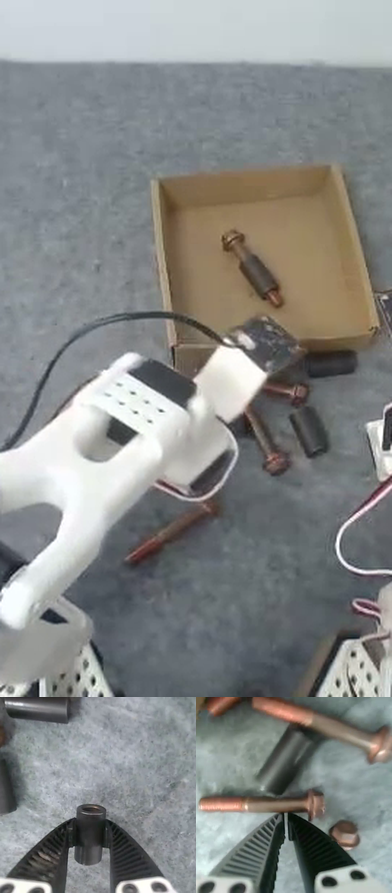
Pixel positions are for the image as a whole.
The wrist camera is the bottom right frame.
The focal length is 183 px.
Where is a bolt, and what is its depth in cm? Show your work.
Position in the image: (265, 804)
Edge pixels: (208, 811), (324, 803)
Size in pixels = sqrt((324 - 208)^2 + (811 - 803)^2) = 116 px
True size: about 7.5 cm
Distance = focal length * true size / size in pixels = 183 * 7.5 / 116 = 11.8 cm
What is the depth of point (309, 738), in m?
0.098
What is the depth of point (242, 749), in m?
0.108
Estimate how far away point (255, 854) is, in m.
0.089
